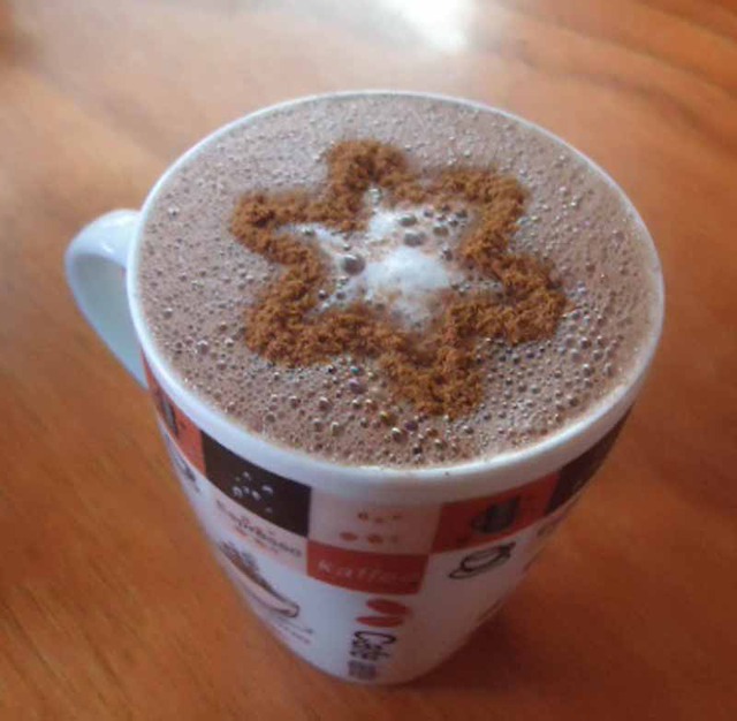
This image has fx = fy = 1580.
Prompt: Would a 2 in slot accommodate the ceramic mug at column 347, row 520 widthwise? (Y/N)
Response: N

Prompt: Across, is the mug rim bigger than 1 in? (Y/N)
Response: Y

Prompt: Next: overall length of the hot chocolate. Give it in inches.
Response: Roughly 3.2 in.

